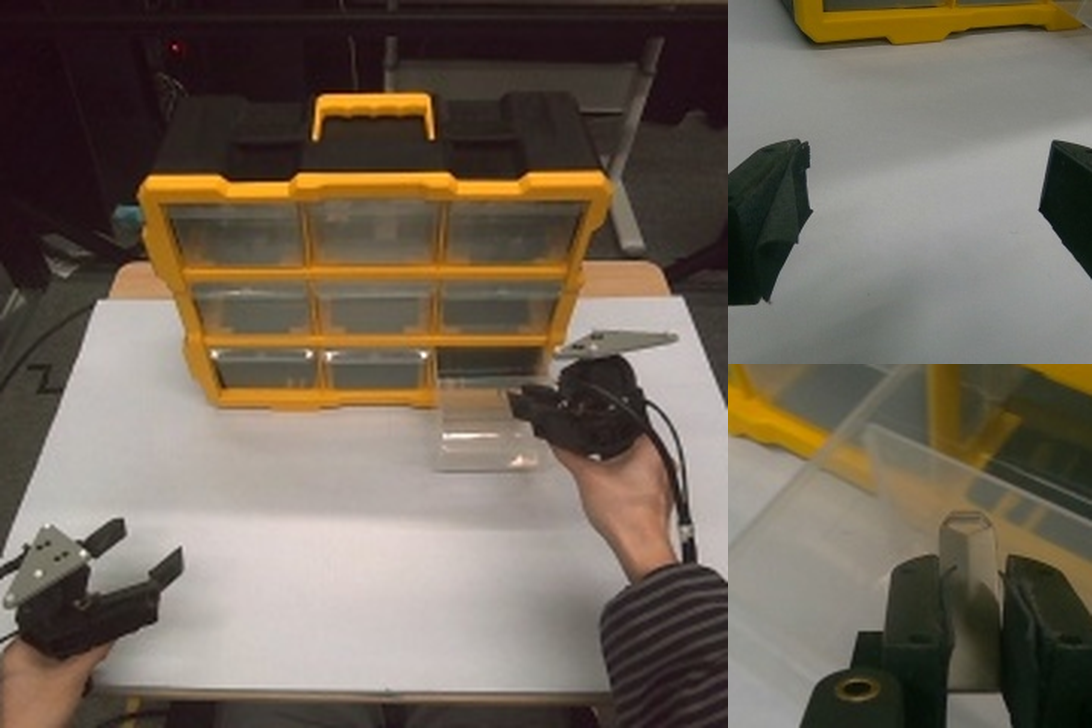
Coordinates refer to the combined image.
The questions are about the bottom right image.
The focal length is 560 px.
**At what distance from the camera does the spot at pixel <1075, 723> appear in meters?**
0.075

**how far between the spot at pixel <787, 368> and the spot at pixel <823, 464>
I need it in meters.**
0.112

**Give the depth of the spot at pixel <889, 441> relative to the camera. I need it in meters.**
0.172

**Tell me if the spot at pixel <894, 668> is beyond 0.03 m from the camera.**
Yes

**The spot at pixel <877, 698>: more than 0.1 m from the lens or not?**
No

**how far away is the spot at pixel <762, 535> from the camera in this shot
I need it in meters.**
0.154

**How far does the spot at pixel <787, 368> lie from the point of view of this shot in meters?**
0.257

**Work out how far the spot at pixel <823, 464> is from the camera's viewpoint. I need it in meters.**
0.165

